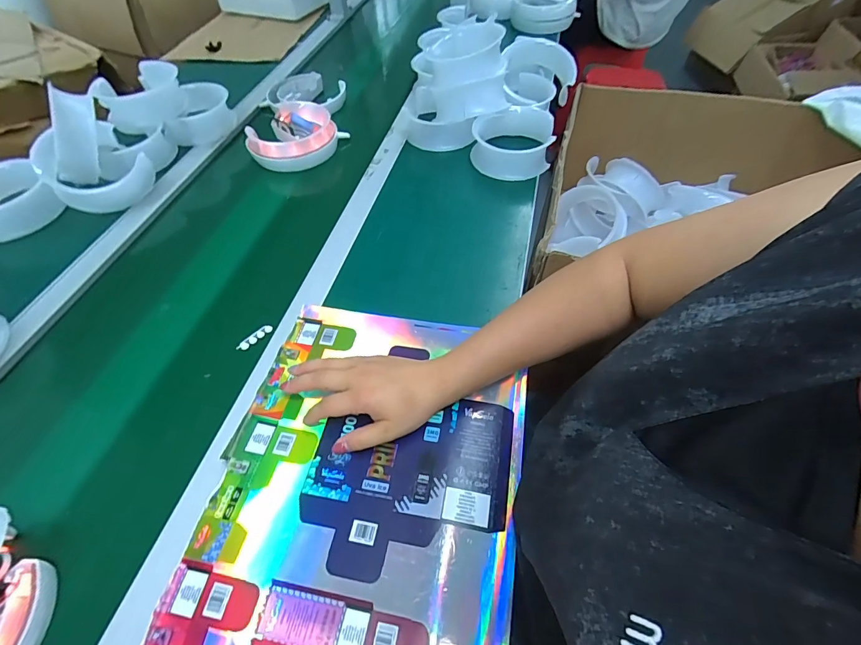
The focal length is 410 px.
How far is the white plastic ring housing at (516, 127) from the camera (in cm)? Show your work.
Endpoints: (473, 138), (555, 138)
Actual size ~ 13.7 cm
Apparent size = 555 - 473 = 82 px
Distance = focal length * actual size / apparent size = 410 * 13.7 / 82 = 68.5 cm
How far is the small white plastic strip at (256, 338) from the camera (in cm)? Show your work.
Endpoints: (238, 350), (270, 325)
Actual size ~ 5.1 cm
Apparent size = sqrt((270 - 238)**2 + (350 - 325)**2) = 41 px
Distance = focal length * actual size / apparent size = 410 * 5.1 / 41 = 51.0 cm
